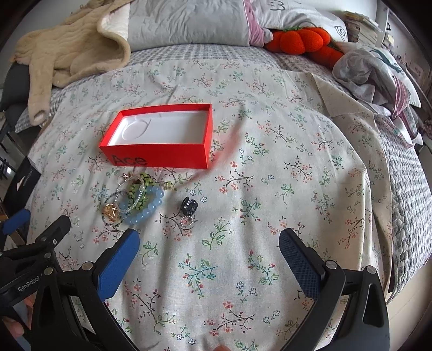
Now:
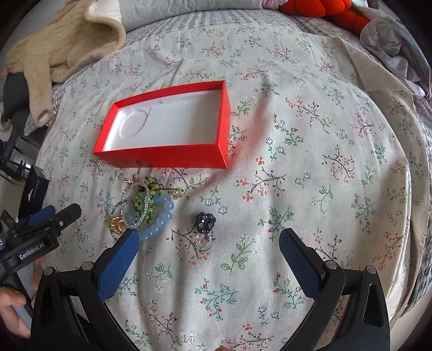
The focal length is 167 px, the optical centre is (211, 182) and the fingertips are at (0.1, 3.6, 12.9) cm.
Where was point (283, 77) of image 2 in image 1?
[256, 106]
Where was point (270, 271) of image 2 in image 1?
[244, 249]
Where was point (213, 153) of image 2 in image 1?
[199, 153]
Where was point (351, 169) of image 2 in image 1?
[309, 173]
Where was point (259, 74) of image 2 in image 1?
[238, 103]
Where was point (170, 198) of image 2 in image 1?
[161, 188]
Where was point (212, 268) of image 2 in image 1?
[194, 244]
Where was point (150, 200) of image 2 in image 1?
[144, 189]
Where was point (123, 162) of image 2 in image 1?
[123, 159]
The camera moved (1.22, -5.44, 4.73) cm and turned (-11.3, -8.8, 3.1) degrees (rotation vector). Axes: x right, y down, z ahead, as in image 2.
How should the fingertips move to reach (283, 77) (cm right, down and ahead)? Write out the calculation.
Match in image 1: (256, 106)
Lens distortion: too large to triangulate
Depth ≈ 22.6 cm
Right of the camera ≈ 12.5 cm
Down from the camera ≈ -18.2 cm
From the fingertips = (right, down, depth) − fingertips = (12.5, -18.2, 22.6) − (0.1, 3.6, 12.9) = (12.4, -21.8, 9.7) cm
Between the fingers? no
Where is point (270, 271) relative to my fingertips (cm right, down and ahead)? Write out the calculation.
Match in image 1: (244, 249)
Lens distortion: too large to triangulate
Depth ≈ 15.2 cm
Right of the camera ≈ 6.4 cm
Down from the camera ≈ 9.5 cm
From the fingertips = (right, down, depth) − fingertips = (6.4, 9.5, 15.2) − (0.1, 3.6, 12.9) = (6.3, 5.9, 2.3) cm
Between the fingers? no
